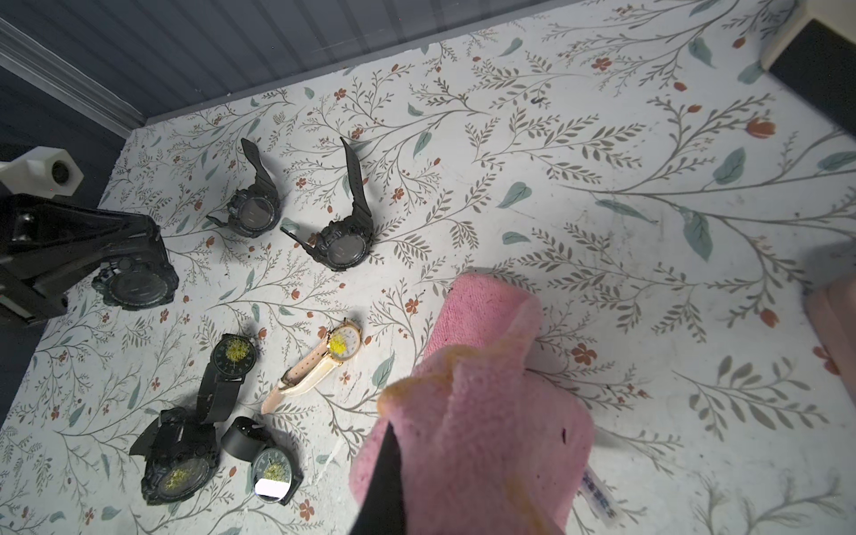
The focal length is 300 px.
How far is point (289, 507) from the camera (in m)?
0.259
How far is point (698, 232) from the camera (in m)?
0.216
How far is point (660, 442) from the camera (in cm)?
18.9
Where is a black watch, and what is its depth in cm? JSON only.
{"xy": [248, 442], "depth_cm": 26.5}
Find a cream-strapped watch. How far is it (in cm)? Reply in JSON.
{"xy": [340, 344], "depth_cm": 26.8}
